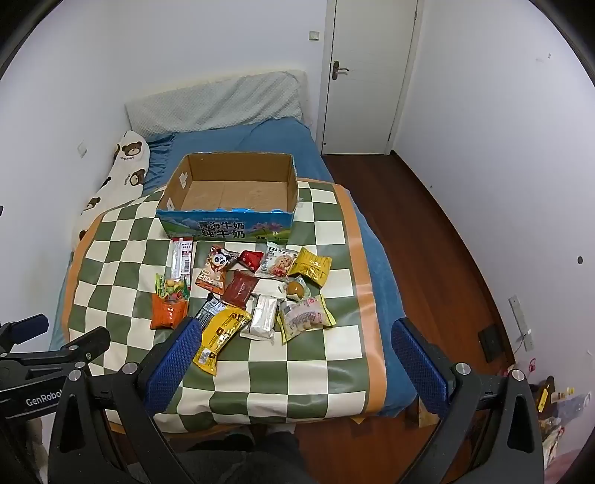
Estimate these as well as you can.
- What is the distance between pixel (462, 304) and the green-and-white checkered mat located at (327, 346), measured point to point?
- The 3D distance between pixel (462, 304) and the green-and-white checkered mat located at (327, 346) comes to 1421 millimeters.
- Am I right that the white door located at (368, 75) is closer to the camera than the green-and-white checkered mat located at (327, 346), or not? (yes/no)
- No
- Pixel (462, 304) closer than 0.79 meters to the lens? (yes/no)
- No
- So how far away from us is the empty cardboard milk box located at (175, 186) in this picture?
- Seen from the camera, the empty cardboard milk box located at (175, 186) lies at a depth of 586 millimeters.
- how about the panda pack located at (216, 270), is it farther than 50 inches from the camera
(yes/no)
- No
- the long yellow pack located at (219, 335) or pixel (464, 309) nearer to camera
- The long yellow pack located at (219, 335) and pixel (464, 309) differ in depth, and the closer of them is the long yellow pack located at (219, 335).
